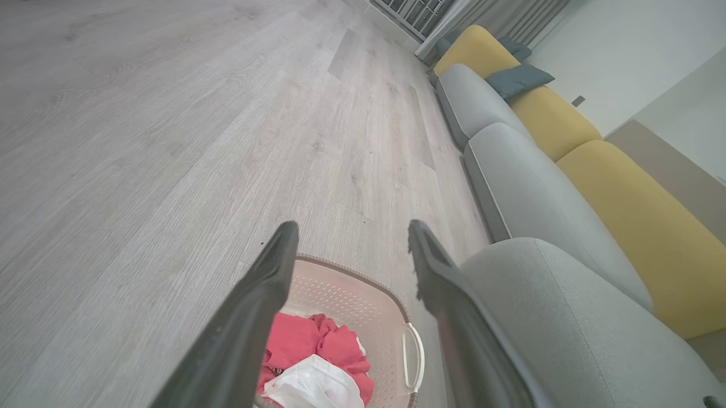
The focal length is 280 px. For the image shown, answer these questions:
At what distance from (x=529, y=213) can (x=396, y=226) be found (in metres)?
0.66

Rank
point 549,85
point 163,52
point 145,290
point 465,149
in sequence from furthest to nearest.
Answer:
1. point 549,85
2. point 465,149
3. point 163,52
4. point 145,290

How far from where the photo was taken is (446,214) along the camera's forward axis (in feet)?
4.08

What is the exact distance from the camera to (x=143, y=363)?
0.39 meters

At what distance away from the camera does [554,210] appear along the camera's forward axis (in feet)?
3.67

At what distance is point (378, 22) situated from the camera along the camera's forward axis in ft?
11.21

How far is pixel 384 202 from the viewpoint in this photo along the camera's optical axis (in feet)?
3.37

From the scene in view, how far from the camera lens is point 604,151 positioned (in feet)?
5.57

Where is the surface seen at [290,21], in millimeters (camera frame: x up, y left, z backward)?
(1066, 431, -1677)

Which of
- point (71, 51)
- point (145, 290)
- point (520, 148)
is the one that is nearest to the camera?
point (145, 290)

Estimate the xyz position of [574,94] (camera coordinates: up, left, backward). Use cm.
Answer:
(93.7, -201.2, -251.2)

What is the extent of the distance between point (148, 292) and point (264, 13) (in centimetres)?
158.9

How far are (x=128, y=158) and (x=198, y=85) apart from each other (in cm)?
37.4

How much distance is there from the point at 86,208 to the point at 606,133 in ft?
9.66

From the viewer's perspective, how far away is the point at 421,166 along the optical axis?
1.43m

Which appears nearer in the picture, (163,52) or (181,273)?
(181,273)

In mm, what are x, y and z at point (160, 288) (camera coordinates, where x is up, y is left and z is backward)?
(-163, 346, -468)

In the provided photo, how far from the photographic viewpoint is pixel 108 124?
0.59 metres

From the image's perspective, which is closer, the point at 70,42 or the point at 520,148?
the point at 70,42

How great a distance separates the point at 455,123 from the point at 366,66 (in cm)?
79.4

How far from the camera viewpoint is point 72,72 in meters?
0.62

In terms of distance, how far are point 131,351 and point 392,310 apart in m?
0.43
